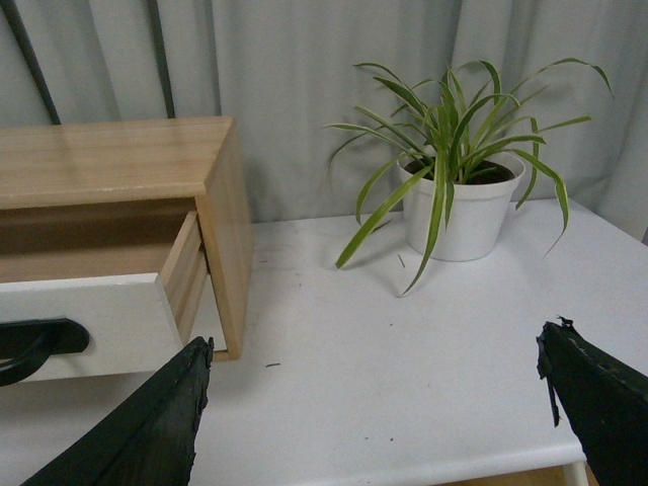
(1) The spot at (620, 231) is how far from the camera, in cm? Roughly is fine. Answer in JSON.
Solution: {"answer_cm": 67}
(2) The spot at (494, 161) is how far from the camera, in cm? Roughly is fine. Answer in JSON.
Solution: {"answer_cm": 61}
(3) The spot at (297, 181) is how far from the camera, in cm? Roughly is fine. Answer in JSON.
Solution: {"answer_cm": 70}
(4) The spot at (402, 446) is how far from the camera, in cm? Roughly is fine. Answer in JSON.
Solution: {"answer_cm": 36}
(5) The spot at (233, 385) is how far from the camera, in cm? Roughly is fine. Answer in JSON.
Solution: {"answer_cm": 42}
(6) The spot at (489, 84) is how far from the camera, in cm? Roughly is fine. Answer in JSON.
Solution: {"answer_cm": 62}
